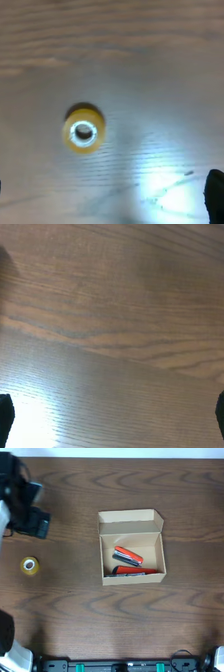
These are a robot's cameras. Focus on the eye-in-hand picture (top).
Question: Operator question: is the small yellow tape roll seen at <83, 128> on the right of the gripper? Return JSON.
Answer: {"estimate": false}

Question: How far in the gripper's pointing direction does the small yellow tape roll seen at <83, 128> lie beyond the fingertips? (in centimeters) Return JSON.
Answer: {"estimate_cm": 17.7}

